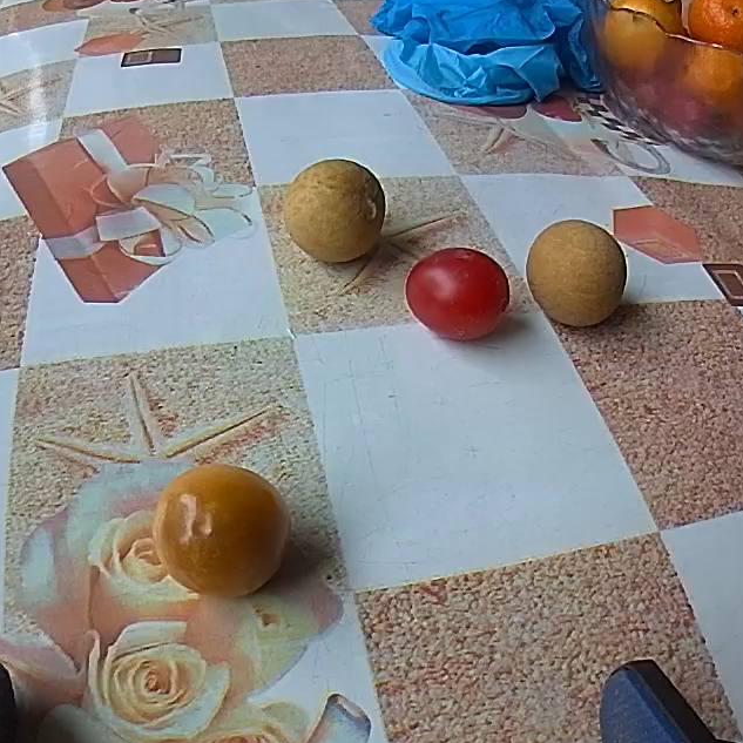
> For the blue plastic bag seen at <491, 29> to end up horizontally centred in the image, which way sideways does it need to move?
Left.
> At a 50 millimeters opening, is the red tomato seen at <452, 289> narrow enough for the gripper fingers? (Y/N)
Y.
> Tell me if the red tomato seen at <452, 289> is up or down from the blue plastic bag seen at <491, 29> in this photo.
Down.
